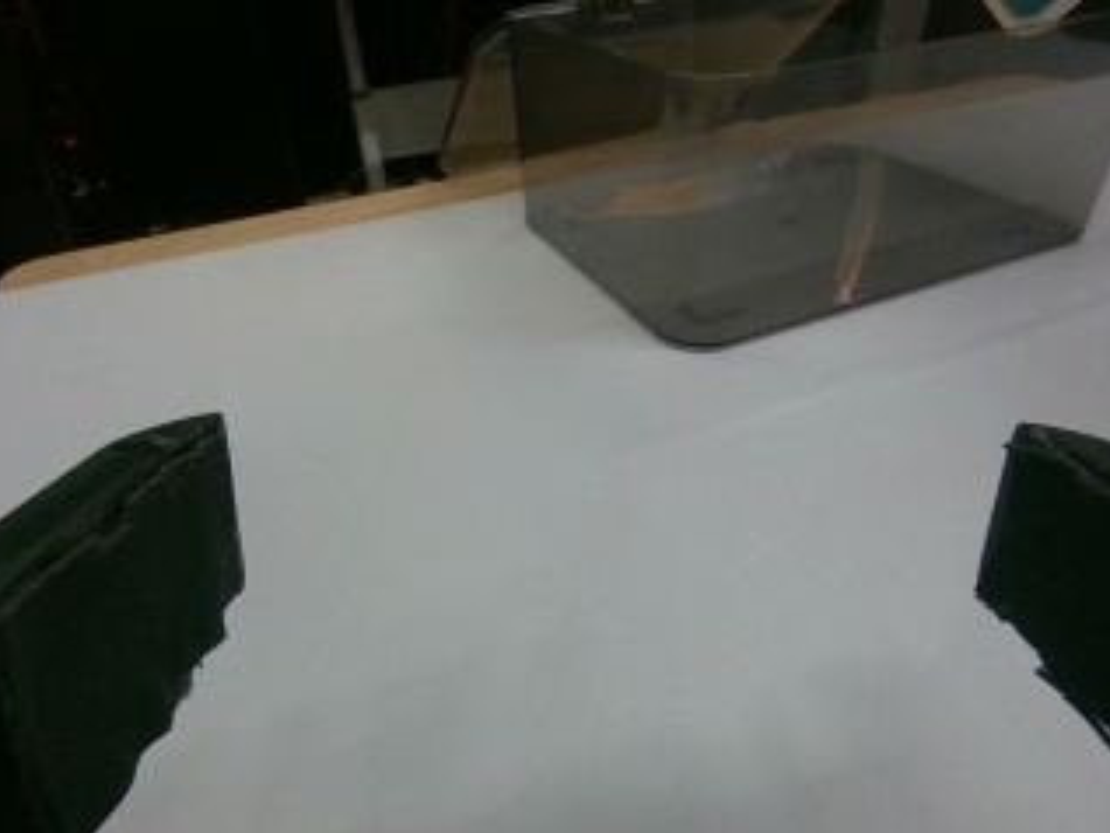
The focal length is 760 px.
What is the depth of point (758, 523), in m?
0.216
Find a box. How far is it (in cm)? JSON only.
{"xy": [800, 155], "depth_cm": 25.8}
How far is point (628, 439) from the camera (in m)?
0.251
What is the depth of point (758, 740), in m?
0.164
